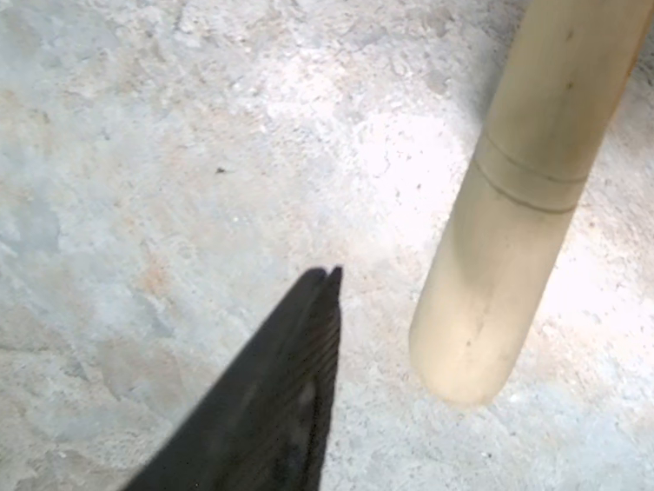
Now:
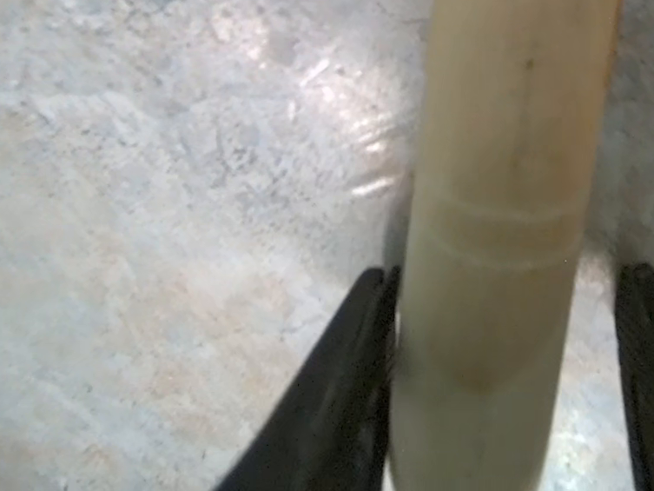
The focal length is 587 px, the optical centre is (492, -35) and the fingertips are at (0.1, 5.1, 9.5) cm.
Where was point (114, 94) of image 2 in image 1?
[319, 105]
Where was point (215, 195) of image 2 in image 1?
[378, 183]
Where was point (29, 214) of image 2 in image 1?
[246, 186]
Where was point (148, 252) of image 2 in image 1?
[324, 221]
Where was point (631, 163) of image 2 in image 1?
out of view
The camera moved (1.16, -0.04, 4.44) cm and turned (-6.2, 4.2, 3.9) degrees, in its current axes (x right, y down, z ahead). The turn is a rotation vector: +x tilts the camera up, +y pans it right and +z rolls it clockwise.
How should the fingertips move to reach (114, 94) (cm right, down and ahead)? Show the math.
In image 1: (319, 105)
Lens distortion: small
Without the rotation = (319, 105) rotated by (6.2, -4.2, -3.9) degrees = (283, 55)
Shift in x = 283 - 114 = 169 px
Pixels from centre = 283 - 492 = -209 px
Depth = (focal length * move right - pixels from centre * move ahead) / shift = (587 * 1.16 - (-209) * 4.44) / 169 = (680.92 - (-927.96)) / 169 = 1608.88 / 169 = 9.5 cm
Right of the camera = (x - centre x) * depth / focal length = (114 - 492) * 9.5 / 587 = -6.1 cm
Down from the camera = (y - centre y) * depth / focal length = (94 - (-35)) * 9.5 / 587 = 2.1 cm
From the fingertips = (right, down, depth) - fingertips = (-6.1, 2.1, 9.5) - (0.1, 5.1, 9.5) = (-6.2, -3.0, 0.0) cm
Between the fingers? no
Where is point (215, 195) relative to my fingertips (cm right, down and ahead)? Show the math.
In image 1: (378, 183)
Lens distortion: small
Without the rotation = (378, 183) rotated by (6.2, -4.2, -3.9) degrees = (350, 125)
Shift in x = 350 - 215 = 135 px
Pixels from centre = 350 - 492 = -142 px
Depth = (focal length * move right - pixels from centre * move ahead) / shift = (587 * 1.16 - (-142) * 4.44) / 135 = (680.92 - (-630.48)) / 135 = 1311.4 / 135 = 9.7 cm
Right of the camera ≈ -4.6 cm
Down from the camera ≈ 3.6 cm
From the fingertips = (right, down, depth) - fingertips = (-4.6, 3.6, 9.7) - (0.1, 5.1, 9.5) = (-4.7, -1.5, 0.2) cm
Between the fingers? maybe
